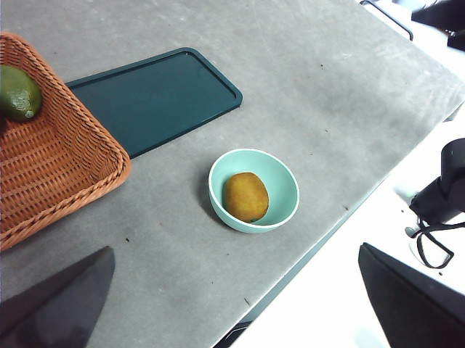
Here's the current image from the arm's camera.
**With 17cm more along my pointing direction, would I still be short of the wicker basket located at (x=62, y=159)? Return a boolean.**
True

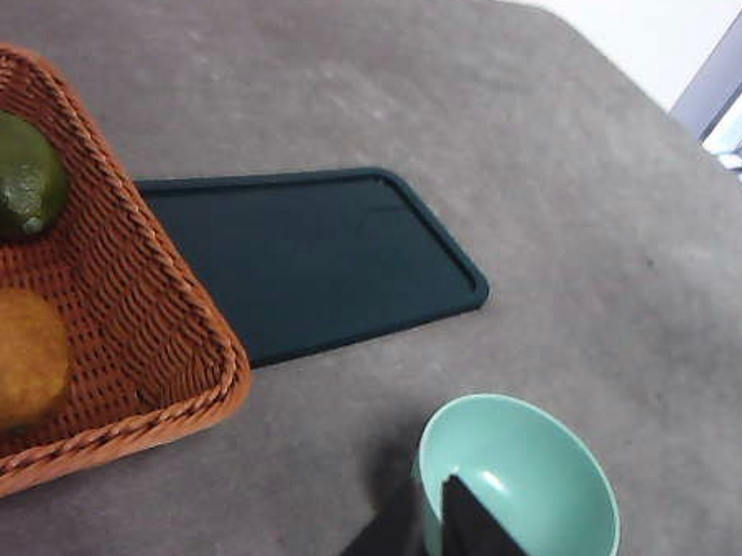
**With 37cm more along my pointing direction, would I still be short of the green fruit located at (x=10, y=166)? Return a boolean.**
False

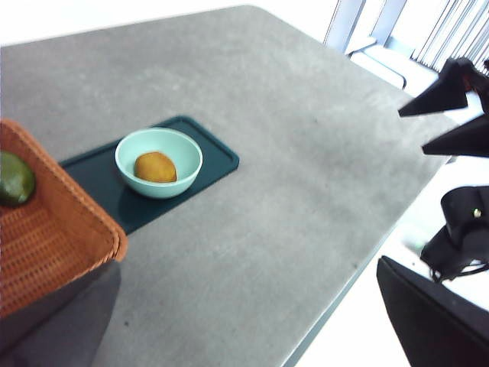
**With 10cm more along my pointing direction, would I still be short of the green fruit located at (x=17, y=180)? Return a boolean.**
True

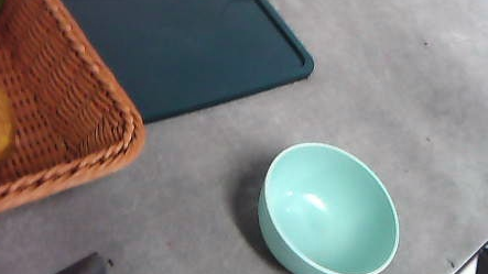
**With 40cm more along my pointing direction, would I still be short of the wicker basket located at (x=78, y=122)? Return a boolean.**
False

